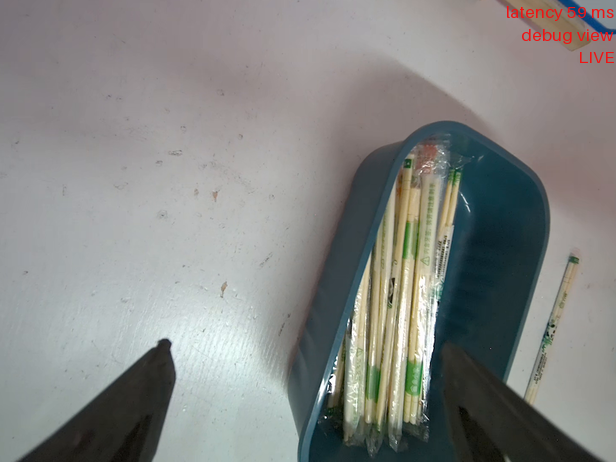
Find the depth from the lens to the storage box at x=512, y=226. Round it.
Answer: 25 cm
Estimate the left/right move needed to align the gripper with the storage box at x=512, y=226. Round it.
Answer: 18 cm right
